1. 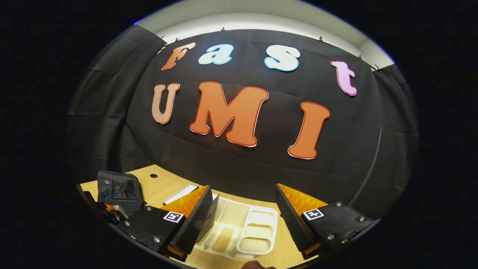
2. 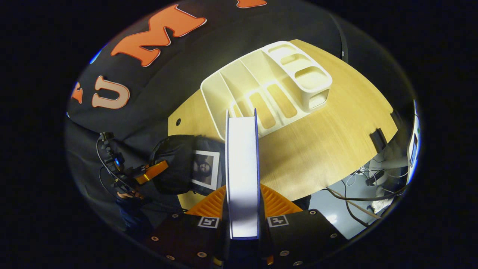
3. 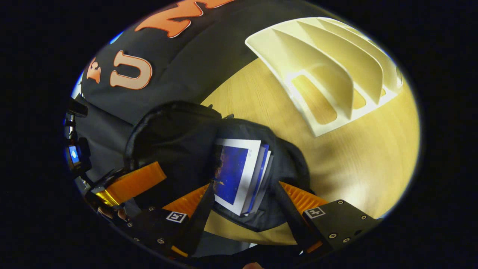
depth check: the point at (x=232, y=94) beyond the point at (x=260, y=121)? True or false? True
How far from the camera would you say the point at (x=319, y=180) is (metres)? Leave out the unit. 0.163
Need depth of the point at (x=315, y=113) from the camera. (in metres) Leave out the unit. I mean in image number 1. 0.414
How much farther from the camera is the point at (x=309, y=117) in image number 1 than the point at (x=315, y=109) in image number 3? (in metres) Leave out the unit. 0.215
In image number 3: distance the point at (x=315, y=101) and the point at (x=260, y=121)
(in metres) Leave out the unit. 0.147
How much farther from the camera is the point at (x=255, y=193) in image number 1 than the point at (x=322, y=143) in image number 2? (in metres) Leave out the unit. 0.289
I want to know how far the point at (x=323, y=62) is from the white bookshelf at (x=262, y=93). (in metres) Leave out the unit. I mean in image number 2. 0.340
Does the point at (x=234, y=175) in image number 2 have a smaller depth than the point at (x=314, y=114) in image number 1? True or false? True
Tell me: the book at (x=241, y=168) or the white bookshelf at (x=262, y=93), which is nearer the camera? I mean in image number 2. book
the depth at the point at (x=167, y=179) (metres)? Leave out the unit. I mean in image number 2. 0.320
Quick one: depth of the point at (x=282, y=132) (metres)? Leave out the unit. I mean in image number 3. 0.247
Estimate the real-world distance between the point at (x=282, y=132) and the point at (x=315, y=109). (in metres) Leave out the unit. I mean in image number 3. 0.092
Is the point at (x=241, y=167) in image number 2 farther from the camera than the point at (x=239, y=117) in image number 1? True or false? False
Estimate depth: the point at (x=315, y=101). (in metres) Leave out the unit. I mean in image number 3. 0.210
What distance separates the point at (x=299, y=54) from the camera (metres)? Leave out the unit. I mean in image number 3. 0.196
